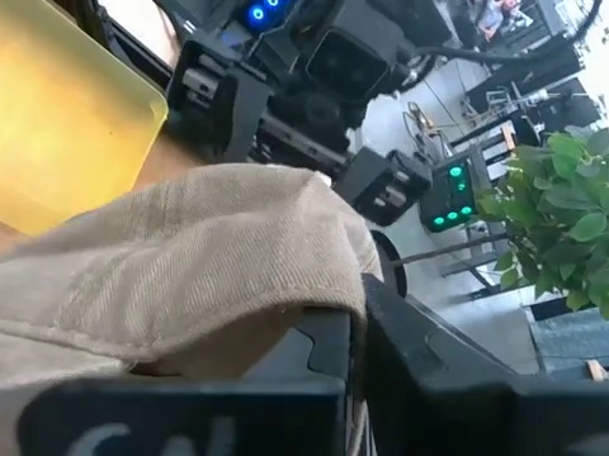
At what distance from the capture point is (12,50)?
0.39 meters

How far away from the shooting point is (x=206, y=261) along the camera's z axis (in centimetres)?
10.6

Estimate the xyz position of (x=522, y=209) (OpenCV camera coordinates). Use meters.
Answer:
(0.230, -0.020, 0.435)

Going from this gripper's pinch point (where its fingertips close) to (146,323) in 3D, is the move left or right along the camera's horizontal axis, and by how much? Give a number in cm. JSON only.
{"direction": "left", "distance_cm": 5.0}

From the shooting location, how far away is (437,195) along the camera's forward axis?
3.66 metres

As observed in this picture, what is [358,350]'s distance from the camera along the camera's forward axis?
0.09 meters

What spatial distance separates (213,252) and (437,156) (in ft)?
14.06

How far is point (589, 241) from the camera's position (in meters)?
0.39

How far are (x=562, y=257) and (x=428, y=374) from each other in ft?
1.40

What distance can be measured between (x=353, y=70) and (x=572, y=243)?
285mm

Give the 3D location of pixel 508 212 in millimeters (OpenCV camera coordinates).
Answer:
(221, -17, 447)

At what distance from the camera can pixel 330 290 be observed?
0.282 ft

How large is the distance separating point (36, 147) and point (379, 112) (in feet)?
11.27

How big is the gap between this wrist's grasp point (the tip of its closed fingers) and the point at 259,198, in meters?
0.04

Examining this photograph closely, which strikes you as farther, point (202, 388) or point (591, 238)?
point (591, 238)

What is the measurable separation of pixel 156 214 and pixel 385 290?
3.19 inches

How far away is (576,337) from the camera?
356.1 cm

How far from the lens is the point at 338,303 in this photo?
0.08 meters

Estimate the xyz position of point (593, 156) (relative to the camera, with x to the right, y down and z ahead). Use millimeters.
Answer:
(296, -74, 420)

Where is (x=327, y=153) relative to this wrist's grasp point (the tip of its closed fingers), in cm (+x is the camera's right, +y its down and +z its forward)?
(0.7, -7.3, 19.5)

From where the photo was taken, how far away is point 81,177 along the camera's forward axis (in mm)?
403

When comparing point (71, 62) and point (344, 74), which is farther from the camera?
point (71, 62)

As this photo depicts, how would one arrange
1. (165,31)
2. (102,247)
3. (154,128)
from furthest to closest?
1. (165,31)
2. (154,128)
3. (102,247)

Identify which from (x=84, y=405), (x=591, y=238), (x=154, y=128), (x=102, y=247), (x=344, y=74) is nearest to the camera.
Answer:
(x=84, y=405)

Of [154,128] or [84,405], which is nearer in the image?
[84,405]

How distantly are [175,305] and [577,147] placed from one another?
46.3cm

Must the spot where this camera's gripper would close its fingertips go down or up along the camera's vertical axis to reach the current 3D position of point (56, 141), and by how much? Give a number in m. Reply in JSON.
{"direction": "up", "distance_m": 0.103}
